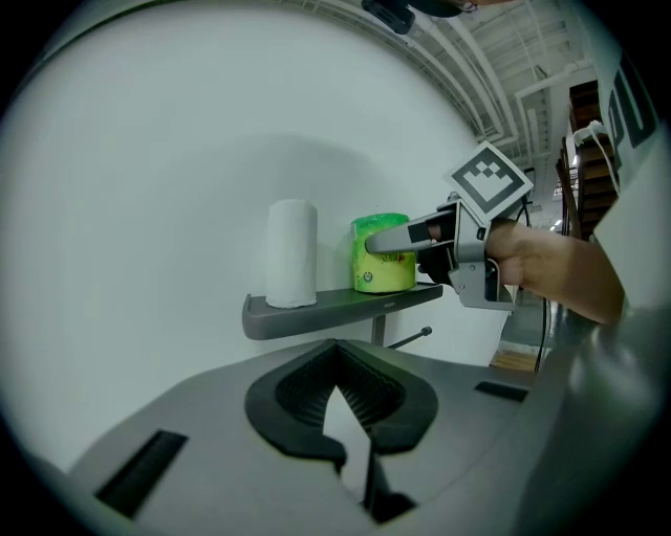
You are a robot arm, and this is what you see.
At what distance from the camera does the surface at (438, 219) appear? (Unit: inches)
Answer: Around 5.6 inches.
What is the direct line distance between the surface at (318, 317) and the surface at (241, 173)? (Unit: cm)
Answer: I get 21.7 centimetres.
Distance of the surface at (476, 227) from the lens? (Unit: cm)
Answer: Close to 10.9 centimetres.
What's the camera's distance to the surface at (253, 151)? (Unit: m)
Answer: Depth: 0.189 metres.
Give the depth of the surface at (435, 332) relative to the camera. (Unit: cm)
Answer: It's about 39.0 centimetres away.
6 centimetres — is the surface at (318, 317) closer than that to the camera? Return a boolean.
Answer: false
